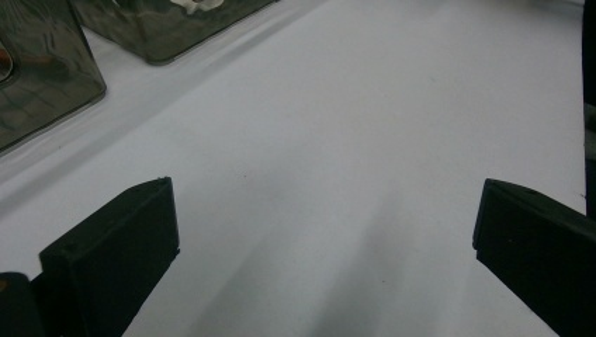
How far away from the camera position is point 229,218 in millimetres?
141

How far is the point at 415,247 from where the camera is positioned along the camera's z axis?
144 millimetres

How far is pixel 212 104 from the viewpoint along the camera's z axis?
185 mm

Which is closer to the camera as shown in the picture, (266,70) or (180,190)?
(180,190)

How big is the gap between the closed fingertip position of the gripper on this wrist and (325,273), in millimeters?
42

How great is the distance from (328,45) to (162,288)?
20.5cm

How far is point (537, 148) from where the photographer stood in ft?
0.65

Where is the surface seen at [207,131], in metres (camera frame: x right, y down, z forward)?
(-0.051, -0.021, 0.171)

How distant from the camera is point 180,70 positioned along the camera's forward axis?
200mm

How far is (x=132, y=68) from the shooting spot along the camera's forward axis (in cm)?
19.6

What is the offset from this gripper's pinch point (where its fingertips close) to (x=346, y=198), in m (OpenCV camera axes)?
(0.015, 0.008, 0.043)

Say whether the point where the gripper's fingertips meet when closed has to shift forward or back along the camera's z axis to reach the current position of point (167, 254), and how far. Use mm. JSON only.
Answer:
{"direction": "back", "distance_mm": 32}

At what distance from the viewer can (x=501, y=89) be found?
0.772ft

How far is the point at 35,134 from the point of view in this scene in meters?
0.15

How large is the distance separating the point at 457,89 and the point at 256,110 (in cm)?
15.3

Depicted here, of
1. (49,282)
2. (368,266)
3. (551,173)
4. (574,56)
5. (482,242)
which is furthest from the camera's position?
(574,56)

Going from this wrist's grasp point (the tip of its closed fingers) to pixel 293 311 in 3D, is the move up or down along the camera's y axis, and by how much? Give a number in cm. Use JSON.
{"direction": "down", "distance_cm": 4.9}

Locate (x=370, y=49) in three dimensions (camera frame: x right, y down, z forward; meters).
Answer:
(0.058, -0.096, 0.246)

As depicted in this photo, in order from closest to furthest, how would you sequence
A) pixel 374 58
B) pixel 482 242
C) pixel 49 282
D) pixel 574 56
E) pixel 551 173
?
pixel 49 282
pixel 482 242
pixel 551 173
pixel 374 58
pixel 574 56

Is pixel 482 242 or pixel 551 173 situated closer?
pixel 482 242

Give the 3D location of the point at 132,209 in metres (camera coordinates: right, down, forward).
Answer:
(-0.037, 0.009, 0.068)

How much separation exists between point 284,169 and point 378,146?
6.0 cm

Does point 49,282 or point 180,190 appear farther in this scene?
point 180,190

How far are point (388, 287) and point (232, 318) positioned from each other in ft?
0.22

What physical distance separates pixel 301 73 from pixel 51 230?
0.545ft

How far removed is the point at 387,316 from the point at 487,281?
5.3cm

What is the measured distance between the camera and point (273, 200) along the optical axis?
0.15 metres
